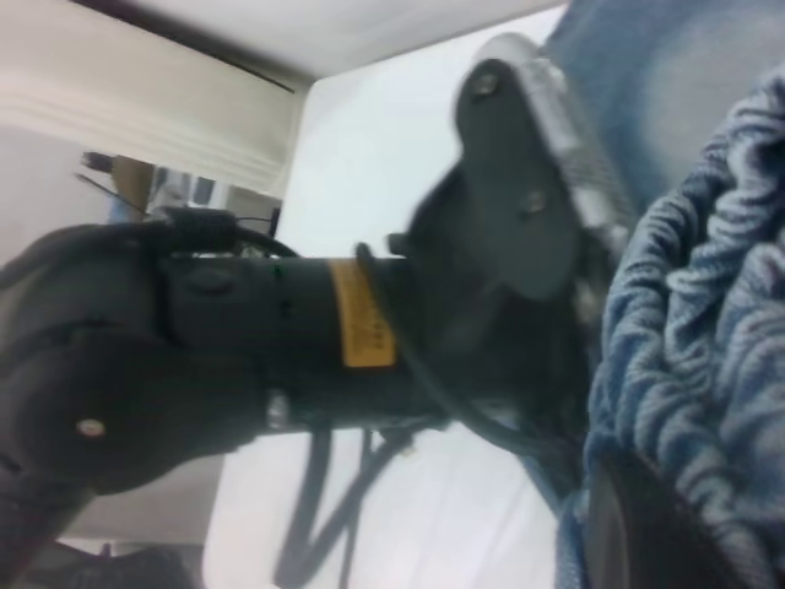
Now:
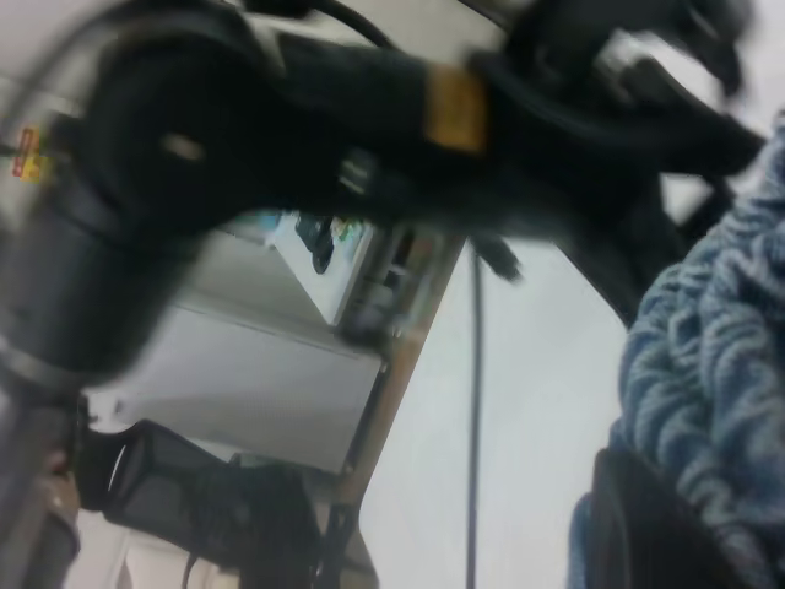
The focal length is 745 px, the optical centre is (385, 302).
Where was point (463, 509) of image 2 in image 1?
[286, 534]
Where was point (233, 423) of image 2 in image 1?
[101, 513]
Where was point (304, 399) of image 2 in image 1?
[175, 474]
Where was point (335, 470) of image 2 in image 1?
hidden
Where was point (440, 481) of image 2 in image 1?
[267, 513]
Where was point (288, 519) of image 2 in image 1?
out of view
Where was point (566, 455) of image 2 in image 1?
[356, 461]
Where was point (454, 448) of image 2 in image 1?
[275, 479]
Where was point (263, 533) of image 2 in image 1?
out of view
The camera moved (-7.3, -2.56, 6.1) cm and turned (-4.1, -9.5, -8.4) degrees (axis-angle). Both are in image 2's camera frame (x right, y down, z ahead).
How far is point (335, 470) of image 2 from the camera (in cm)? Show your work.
Match in image 1: hidden, so can't triangulate
Estimated depth ≈ 336.1 cm
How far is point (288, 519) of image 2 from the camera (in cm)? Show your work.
Match in image 1: out of view, so can't triangulate
Estimated depth ≈ 280.7 cm
